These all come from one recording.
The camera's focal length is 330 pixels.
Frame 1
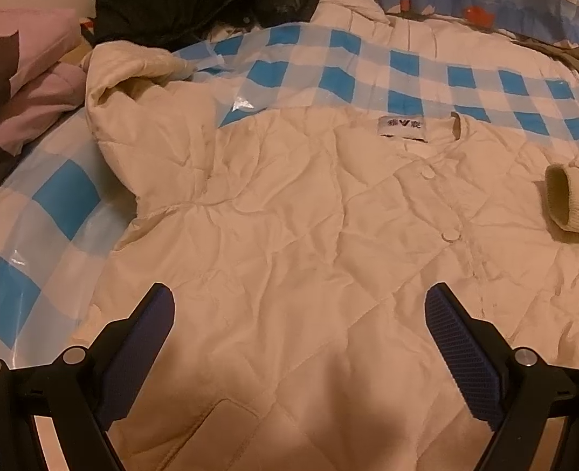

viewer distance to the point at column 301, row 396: 17.2 cm.
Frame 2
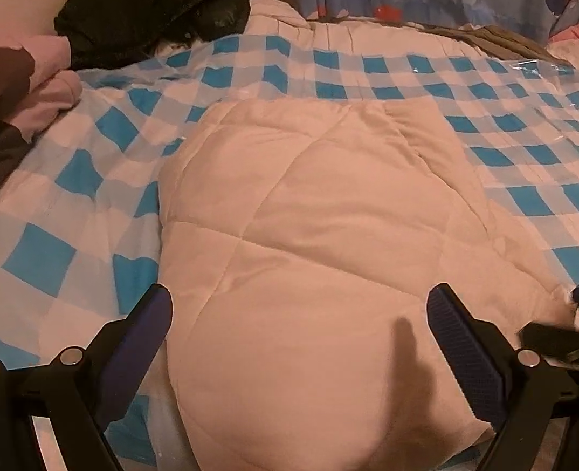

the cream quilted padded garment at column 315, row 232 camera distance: 17.2 cm.
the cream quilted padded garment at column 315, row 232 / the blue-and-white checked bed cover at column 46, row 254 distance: 22.3 cm.
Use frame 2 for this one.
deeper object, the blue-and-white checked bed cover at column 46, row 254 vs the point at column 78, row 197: The point at column 78, row 197.
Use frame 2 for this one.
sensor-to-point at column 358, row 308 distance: 15.0 cm.
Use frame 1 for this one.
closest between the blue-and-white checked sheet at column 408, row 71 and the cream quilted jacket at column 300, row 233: The cream quilted jacket.
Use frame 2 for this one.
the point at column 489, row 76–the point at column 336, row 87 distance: 37.4 cm.
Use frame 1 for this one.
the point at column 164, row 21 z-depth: 46.3 cm.
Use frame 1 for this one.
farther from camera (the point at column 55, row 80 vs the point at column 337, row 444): The point at column 55, row 80.
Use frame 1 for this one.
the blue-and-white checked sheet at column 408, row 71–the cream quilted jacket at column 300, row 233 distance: 39.7 cm.
